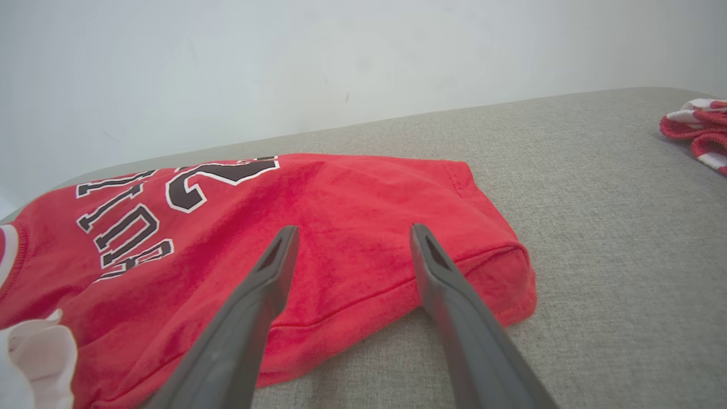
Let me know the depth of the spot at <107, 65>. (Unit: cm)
52.9 cm

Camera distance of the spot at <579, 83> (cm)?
47.3 cm

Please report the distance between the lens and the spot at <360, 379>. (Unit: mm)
126 mm

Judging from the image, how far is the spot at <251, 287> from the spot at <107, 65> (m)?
0.744 m

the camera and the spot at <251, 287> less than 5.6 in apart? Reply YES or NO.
YES

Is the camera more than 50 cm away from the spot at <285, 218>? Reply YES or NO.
NO

